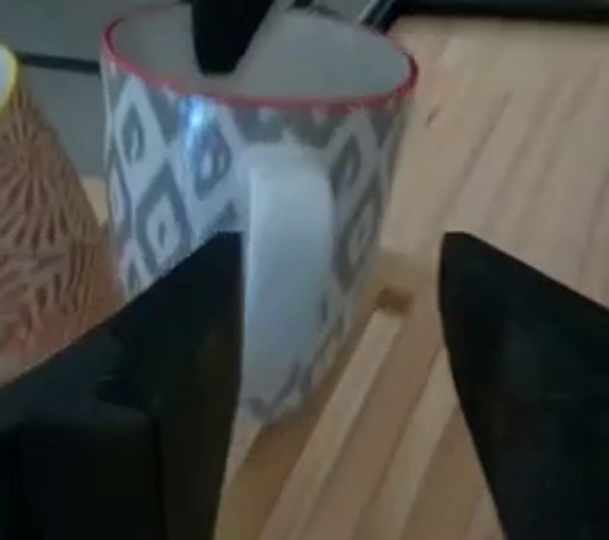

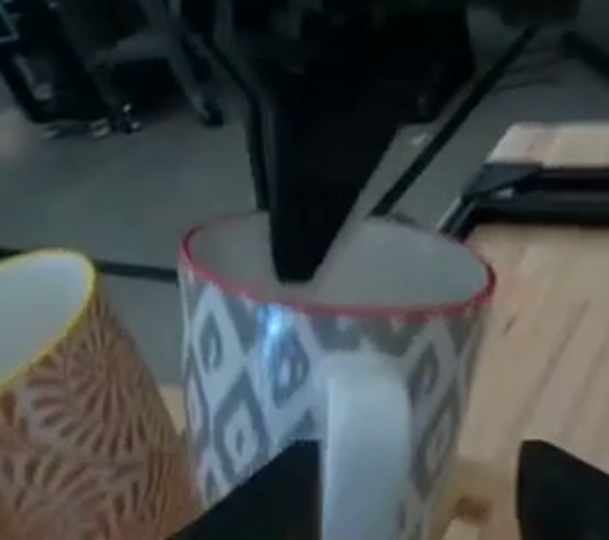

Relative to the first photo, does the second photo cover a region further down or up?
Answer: up
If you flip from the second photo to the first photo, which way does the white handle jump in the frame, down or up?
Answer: up
